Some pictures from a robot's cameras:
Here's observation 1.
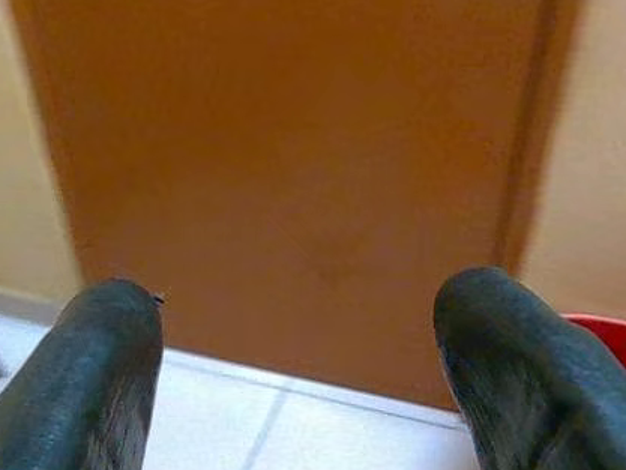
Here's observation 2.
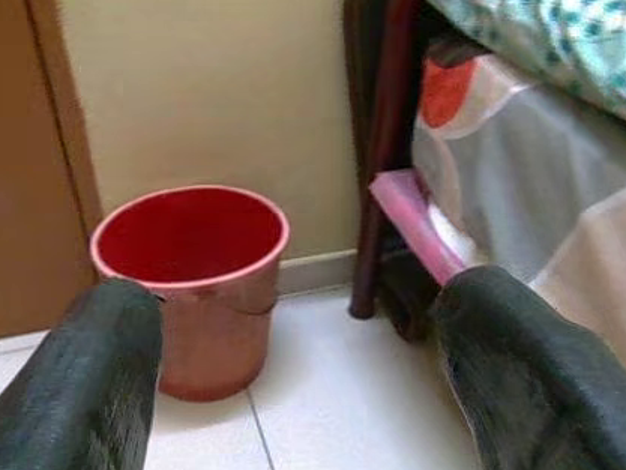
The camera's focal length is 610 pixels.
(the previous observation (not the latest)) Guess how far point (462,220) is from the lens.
90.4 cm
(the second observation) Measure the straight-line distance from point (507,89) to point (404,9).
20.9 cm
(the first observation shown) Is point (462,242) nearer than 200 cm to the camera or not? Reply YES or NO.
YES
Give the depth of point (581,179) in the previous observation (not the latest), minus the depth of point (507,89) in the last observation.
11.6 cm
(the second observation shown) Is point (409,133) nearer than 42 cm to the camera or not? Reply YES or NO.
NO
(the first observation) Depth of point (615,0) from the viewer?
71.9 cm
